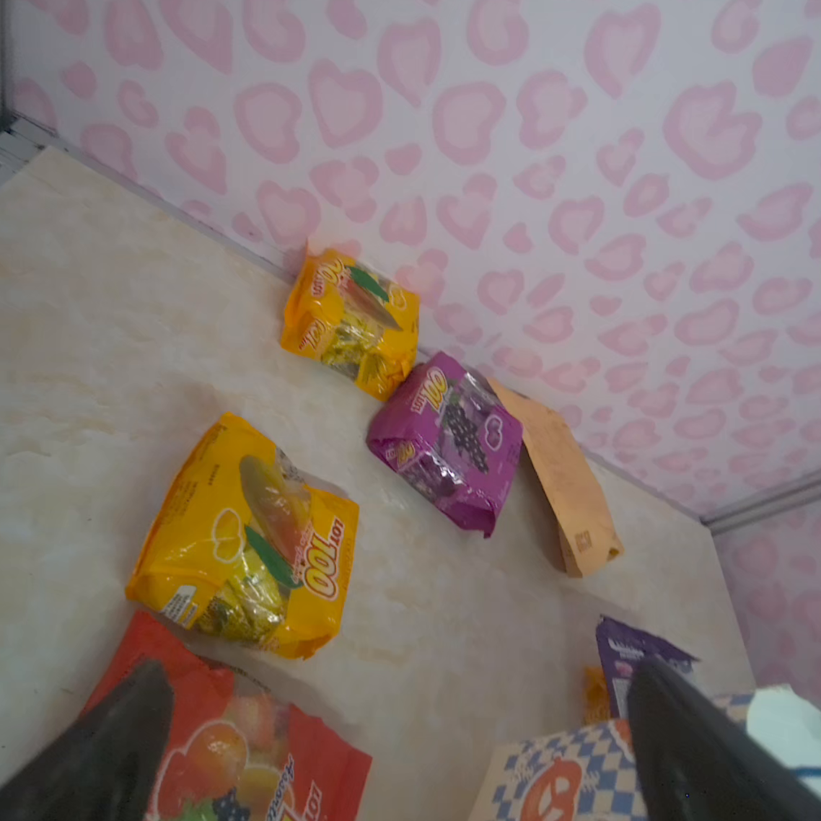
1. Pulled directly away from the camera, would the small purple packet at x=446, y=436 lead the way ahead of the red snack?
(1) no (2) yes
2
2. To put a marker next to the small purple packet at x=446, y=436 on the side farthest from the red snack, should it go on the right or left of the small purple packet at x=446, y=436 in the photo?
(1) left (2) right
2
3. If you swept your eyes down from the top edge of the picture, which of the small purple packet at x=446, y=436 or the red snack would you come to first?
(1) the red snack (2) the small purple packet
2
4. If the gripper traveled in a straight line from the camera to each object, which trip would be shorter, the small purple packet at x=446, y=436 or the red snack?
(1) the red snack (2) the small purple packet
1
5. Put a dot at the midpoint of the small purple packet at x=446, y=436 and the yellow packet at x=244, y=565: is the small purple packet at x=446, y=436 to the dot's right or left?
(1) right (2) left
1
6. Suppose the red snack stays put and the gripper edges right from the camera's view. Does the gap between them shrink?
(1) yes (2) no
2
